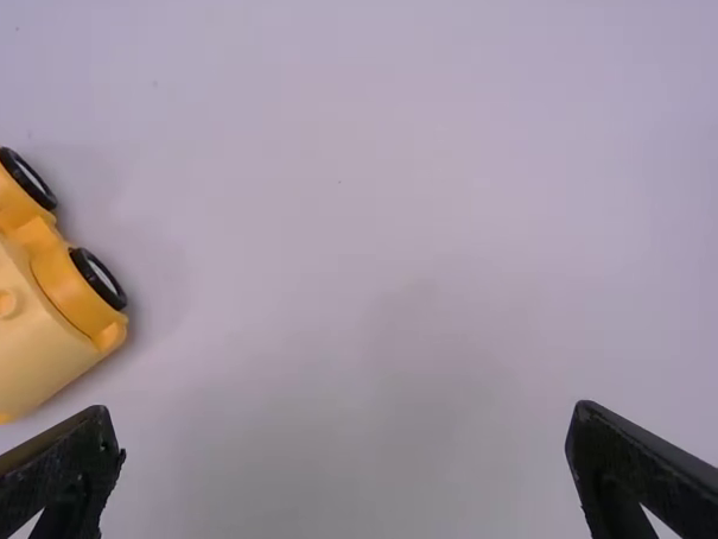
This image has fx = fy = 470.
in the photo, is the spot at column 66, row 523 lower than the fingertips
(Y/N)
Y
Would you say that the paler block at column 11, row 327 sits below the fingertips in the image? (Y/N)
N
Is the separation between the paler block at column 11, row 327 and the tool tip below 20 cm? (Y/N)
Y
